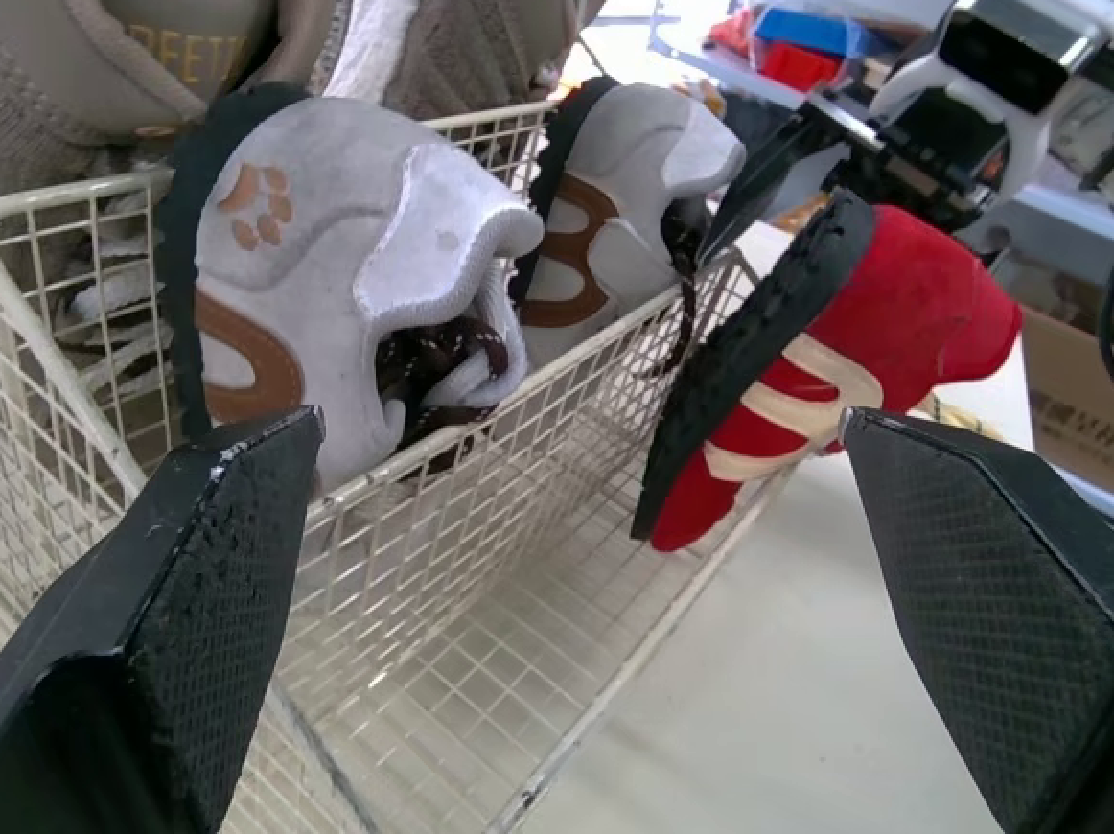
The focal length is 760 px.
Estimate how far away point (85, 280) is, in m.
0.189
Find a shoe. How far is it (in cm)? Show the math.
Position in the image: (637, 148)
Opposite edges: (532, 189), (687, 269)
Size in the image = √((687 - 532)² + (269 - 189)²) = 174 px
Real size ≈ 6.7 cm
Depth = focal length × real size / size in the image = 760 × 6.7 / 174 = 29.3 cm
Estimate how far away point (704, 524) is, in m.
0.295
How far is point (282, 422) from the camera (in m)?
0.090
